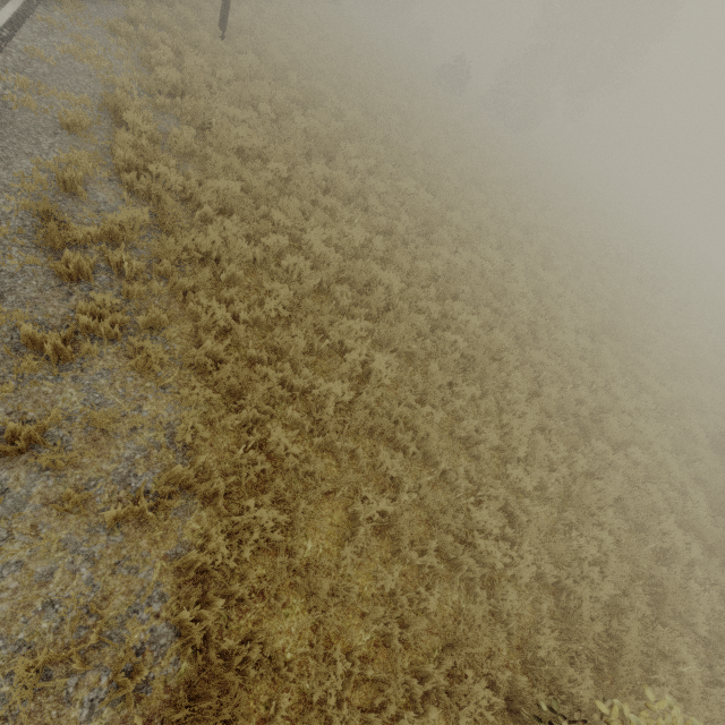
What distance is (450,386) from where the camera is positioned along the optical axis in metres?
7.68

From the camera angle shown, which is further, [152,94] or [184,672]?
[152,94]

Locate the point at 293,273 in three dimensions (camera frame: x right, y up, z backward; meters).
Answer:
(-1.36, 1.77, -7.20)

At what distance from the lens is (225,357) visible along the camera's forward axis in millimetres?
5320

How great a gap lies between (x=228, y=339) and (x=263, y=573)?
3.27 metres

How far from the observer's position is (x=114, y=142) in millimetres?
7387

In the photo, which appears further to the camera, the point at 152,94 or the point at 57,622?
the point at 152,94

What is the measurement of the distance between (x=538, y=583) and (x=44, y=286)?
27.5 feet

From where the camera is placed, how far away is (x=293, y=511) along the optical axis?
4555mm

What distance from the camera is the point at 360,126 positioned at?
1375 centimetres

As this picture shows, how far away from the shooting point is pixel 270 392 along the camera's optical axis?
5.43 metres

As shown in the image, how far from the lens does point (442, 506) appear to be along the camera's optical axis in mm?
5754

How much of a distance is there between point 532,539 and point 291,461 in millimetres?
4006

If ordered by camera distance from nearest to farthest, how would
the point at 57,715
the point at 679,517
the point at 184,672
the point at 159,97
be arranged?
the point at 57,715 → the point at 184,672 → the point at 679,517 → the point at 159,97

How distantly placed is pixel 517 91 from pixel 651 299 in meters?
27.3

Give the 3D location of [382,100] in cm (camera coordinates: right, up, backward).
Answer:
(101, 1332, -1841)

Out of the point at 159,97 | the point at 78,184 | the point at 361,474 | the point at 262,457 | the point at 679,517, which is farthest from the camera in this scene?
the point at 159,97

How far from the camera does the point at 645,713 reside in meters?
3.55

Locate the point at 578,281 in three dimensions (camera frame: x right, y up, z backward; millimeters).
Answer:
(8786, 3297, -14758)

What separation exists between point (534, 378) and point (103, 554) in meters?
8.71

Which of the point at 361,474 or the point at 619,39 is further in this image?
the point at 619,39

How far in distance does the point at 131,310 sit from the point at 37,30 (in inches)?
352

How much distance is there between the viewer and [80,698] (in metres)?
2.95
